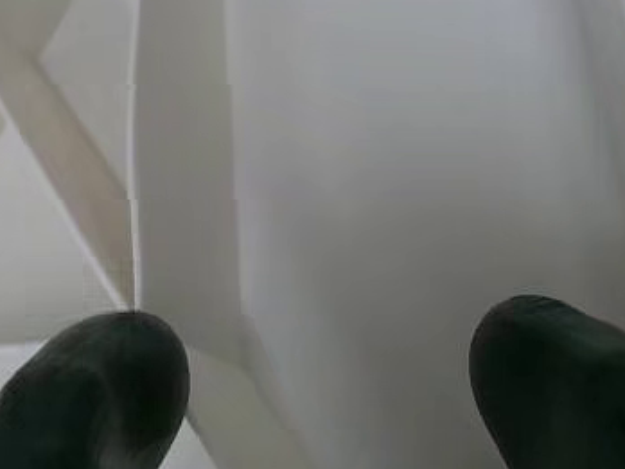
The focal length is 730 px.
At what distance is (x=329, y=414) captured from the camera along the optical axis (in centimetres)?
12.4

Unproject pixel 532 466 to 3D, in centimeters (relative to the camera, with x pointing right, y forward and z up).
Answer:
(2.6, 8.5, -2.7)

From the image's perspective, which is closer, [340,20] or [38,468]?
[38,468]

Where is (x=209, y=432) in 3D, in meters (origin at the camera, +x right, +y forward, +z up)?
(-0.016, 0.109, -0.030)

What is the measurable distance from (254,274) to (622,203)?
0.218 feet

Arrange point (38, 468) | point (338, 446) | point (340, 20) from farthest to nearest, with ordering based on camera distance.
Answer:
point (340, 20) > point (338, 446) > point (38, 468)

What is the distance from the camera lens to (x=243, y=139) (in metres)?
0.162

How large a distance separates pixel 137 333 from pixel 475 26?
0.099 metres

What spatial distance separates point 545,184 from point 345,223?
0.037m

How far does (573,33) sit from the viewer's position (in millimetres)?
140

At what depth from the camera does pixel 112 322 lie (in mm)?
93

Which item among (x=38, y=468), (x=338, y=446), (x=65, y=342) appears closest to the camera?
(x=38, y=468)

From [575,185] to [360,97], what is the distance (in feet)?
0.155

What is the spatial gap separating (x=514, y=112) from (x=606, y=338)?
70 mm

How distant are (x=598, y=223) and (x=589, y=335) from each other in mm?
52

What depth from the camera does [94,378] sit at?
74 millimetres

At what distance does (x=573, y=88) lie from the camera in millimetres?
137

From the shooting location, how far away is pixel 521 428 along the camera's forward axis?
0.287ft

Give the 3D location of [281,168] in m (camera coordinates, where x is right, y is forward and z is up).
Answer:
(-0.007, 0.155, 0.014)

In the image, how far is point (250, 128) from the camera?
0.534ft

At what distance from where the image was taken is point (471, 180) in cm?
14.0

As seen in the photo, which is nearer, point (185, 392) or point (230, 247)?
point (185, 392)

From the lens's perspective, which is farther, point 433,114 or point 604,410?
point 433,114
